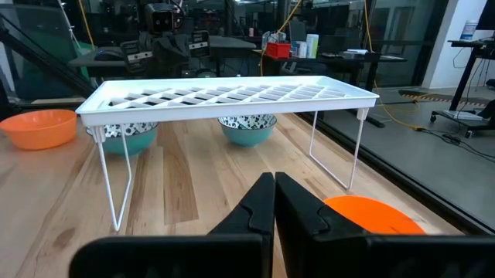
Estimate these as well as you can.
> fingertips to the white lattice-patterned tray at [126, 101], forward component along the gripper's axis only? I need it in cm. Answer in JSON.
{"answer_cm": 20.3}
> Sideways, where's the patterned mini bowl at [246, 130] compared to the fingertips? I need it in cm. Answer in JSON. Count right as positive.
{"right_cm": -2.2}
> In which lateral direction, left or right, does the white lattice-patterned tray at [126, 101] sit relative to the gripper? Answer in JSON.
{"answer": "left"}
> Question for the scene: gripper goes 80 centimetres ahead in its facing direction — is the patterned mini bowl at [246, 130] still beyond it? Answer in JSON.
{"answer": false}
